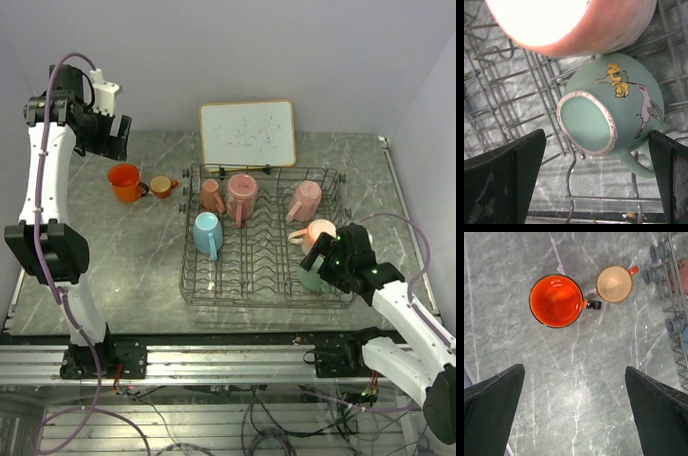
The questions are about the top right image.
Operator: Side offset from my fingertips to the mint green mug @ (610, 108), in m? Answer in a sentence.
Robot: Laterally, the mint green mug @ (610, 108) lies away from the gripper tips by 0.007 metres to the right.
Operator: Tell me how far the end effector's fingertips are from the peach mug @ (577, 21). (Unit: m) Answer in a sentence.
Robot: From the end effector fingertips to the peach mug @ (577, 21) it is 0.089 metres.
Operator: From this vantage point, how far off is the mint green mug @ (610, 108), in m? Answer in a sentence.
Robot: The distance from the camera to the mint green mug @ (610, 108) is 0.112 metres.
